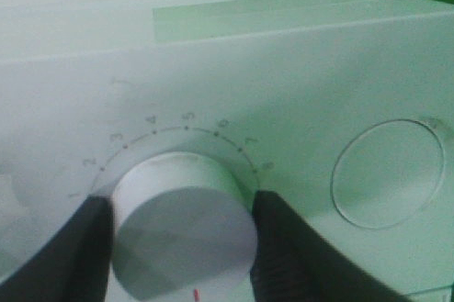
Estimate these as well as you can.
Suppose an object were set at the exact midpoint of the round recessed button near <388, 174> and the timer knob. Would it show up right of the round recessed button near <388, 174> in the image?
no
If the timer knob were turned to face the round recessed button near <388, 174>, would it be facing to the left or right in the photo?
right
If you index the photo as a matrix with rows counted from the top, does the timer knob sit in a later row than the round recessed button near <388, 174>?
yes
